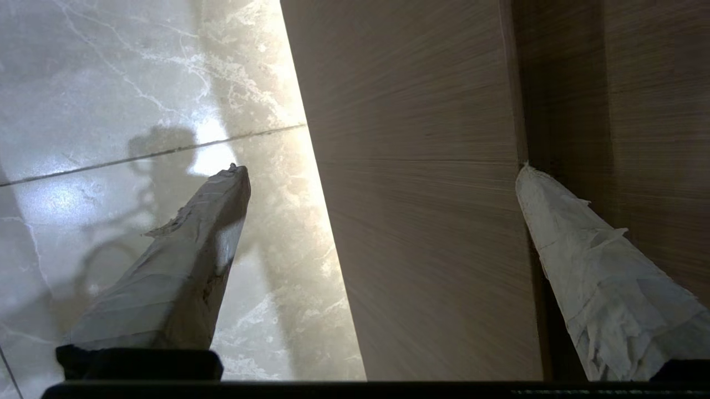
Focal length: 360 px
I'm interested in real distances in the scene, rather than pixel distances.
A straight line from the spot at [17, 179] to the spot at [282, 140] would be 12.5in long.
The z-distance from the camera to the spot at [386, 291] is 10.0in.
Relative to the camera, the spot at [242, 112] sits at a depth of 20.0in.
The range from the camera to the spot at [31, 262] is 17.0in.
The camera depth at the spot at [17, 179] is 16.5in.
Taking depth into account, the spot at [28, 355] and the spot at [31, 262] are 4.6in apart.
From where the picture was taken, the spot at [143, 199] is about 18.5in away.
